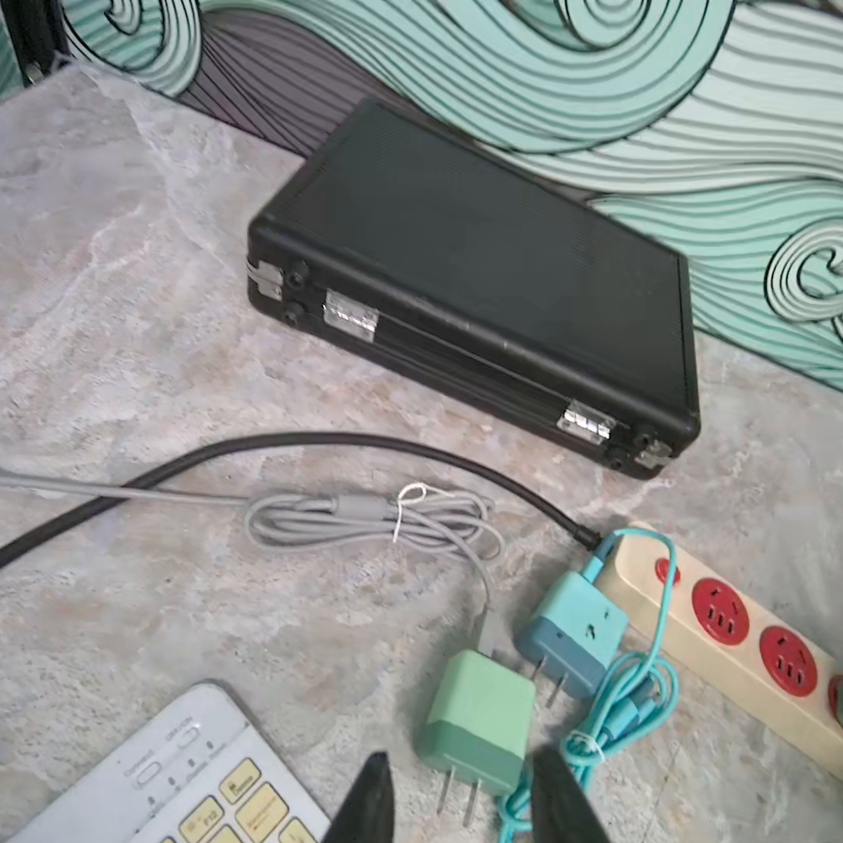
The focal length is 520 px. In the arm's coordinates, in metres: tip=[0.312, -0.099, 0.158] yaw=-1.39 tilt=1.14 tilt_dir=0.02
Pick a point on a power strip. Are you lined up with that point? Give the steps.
Power strip: pixel (727, 639)
Where the gripper would land if it went straight down: (347, 831)
Error right in the picture ≈ 0.194 m
Error up in the picture ≈ 0.084 m
Picture right, in the arm's axes = (cos(yaw), sin(yaw)) = (cos(-1.39), sin(-1.39)) = (0.180, -0.984)
Picture up, in the arm's axes = (-sin(yaw), cos(yaw)) = (0.984, 0.180)
Move = error right × picture right + error up × picture up = 0.194 × (0.180, -0.984) + 0.084 × (0.984, 0.180) = (0.118, -0.176) m
New position = tip + move = (0.312, -0.099) + (0.118, -0.176) = (0.430, -0.275) m
Length of the move = √(0.118² + (-0.176)²) = 0.212 m
Lined up (within 0.02 m)? 0.212 ≥ 0.02, so no
